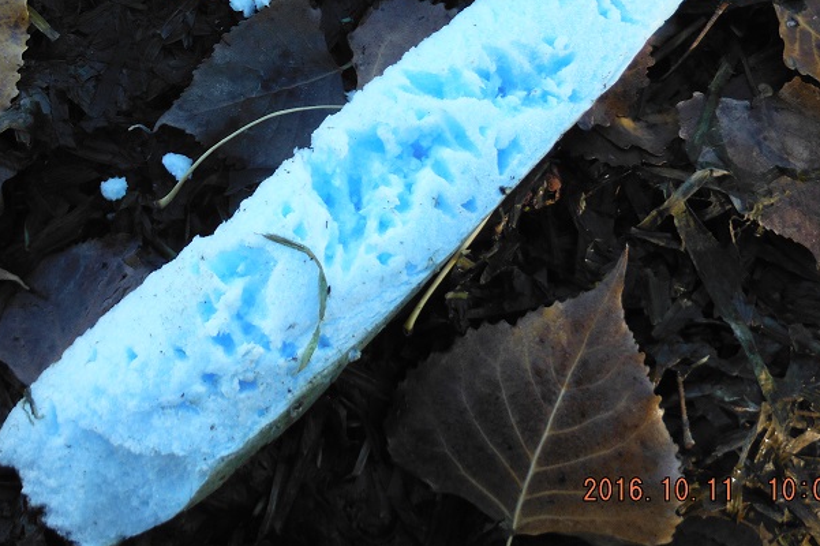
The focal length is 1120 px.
Is the breadth of the dead leaf seen at (545, 423) smaller than 4.7 cm? Reply YES or NO.
=> NO.
Longest visible extent of the leaf stem seen at (225, 141)? Round it.
=> It's about 5 cm long.
